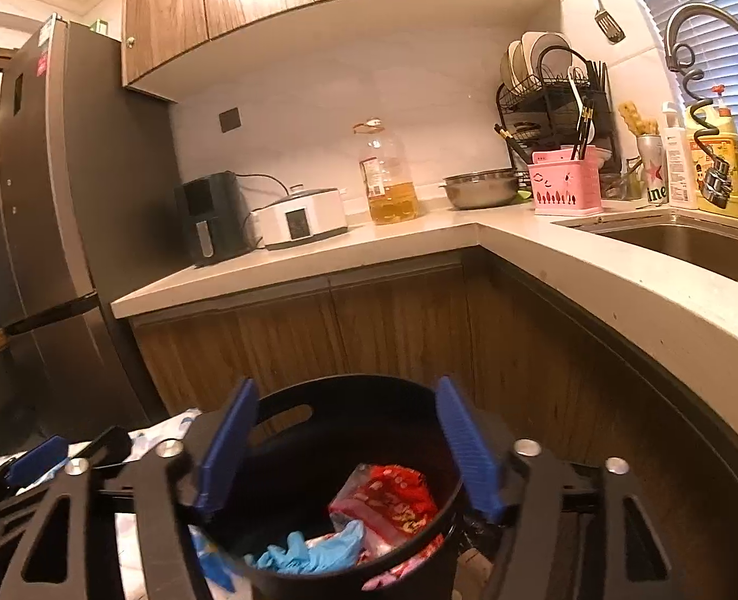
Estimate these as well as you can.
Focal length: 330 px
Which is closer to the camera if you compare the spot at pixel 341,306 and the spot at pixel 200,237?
The spot at pixel 341,306
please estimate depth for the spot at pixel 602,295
About 9.4 inches
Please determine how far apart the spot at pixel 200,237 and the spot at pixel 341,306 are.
About 22.5 inches
